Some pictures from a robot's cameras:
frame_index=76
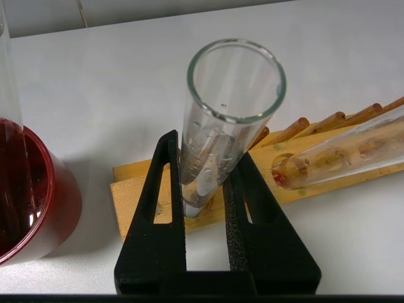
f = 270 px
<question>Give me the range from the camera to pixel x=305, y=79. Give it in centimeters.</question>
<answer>30.9 centimeters.</answer>
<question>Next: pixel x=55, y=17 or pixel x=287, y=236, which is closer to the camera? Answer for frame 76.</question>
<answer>Pixel x=287, y=236.</answer>
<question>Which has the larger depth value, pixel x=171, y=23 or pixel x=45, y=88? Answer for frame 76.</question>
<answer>Pixel x=171, y=23.</answer>
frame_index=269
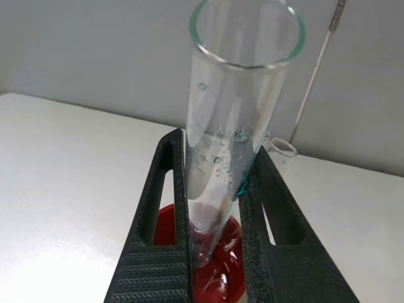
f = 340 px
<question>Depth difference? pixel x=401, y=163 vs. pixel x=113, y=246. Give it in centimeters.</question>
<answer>5.5 centimeters.</answer>
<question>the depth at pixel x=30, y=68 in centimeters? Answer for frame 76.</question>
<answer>25.7 centimeters.</answer>
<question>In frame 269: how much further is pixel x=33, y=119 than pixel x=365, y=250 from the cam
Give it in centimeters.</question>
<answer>9.3 centimeters.</answer>
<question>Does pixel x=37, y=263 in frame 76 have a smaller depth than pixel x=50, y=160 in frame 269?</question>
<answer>Yes.</answer>
